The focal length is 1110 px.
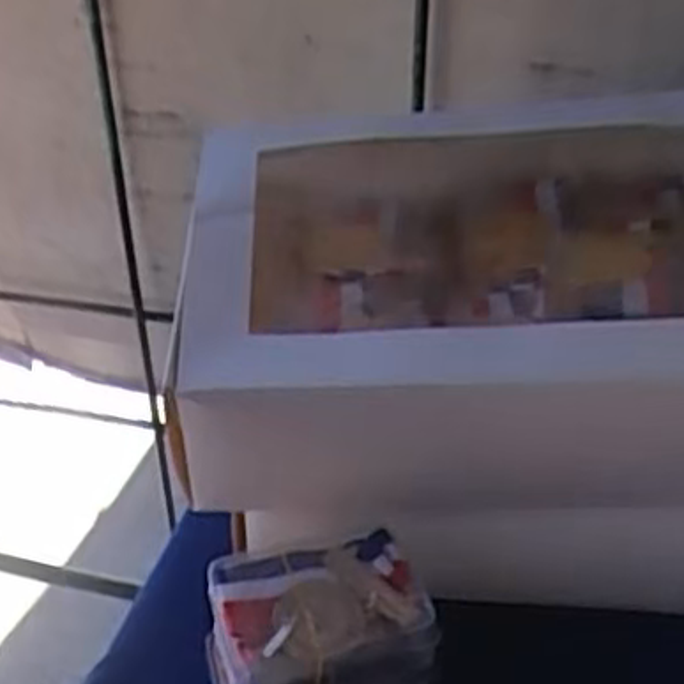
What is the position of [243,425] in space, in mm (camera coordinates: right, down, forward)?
(-37, 31, 411)

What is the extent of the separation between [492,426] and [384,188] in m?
0.15

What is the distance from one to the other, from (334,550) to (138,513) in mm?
1510

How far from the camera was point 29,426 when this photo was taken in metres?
1.89

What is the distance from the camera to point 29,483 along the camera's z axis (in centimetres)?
195.7

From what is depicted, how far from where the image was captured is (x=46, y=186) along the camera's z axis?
2.772ft

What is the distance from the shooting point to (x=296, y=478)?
1.419 ft

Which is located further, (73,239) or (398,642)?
(73,239)

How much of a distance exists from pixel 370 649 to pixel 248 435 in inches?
3.61

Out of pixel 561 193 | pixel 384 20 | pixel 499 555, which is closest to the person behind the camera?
pixel 499 555

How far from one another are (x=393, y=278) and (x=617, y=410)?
0.11 meters

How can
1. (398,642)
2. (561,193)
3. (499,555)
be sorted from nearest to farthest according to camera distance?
1. (398,642)
2. (499,555)
3. (561,193)

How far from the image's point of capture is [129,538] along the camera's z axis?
192.9 centimetres

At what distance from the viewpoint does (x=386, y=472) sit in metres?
0.43

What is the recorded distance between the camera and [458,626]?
18.83 inches

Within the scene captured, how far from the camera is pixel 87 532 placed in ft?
6.43

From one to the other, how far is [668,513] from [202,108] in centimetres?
43.8

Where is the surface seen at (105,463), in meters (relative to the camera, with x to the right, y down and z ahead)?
(-0.401, 0.206, 1.852)

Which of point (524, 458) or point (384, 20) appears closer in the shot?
point (524, 458)

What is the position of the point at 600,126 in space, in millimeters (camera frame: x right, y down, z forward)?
(107, -89, 484)

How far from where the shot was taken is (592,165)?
1.663 feet

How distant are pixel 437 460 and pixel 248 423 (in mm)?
74

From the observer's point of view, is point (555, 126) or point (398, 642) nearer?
point (398, 642)
